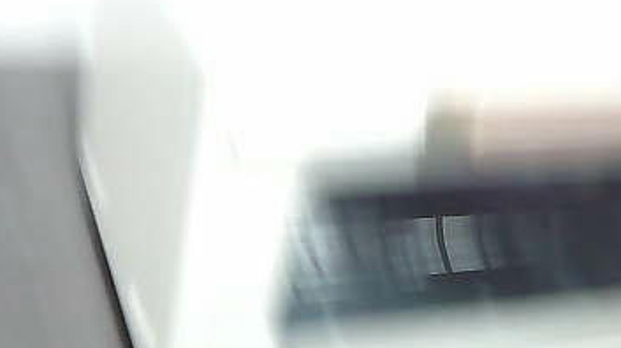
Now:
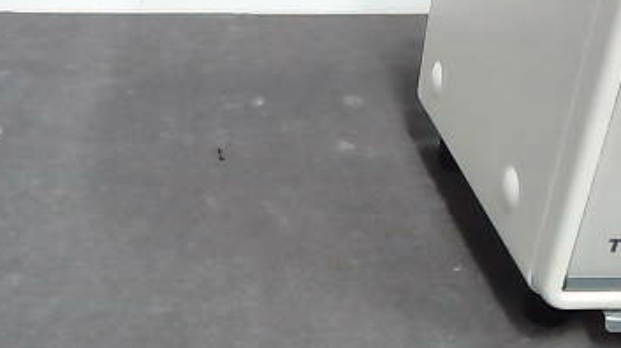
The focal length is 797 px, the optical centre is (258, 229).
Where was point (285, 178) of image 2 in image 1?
out of view
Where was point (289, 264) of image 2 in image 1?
out of view
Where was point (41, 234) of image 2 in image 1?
out of view
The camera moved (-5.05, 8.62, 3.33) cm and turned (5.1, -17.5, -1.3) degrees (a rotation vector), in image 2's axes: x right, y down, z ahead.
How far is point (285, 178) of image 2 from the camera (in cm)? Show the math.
In image 1: out of view, so can't triangulate
Estimated depth ≈ 45.3 cm
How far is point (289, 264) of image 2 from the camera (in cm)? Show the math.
In image 1: out of view, so can't triangulate
Estimated depth ≈ 37.8 cm
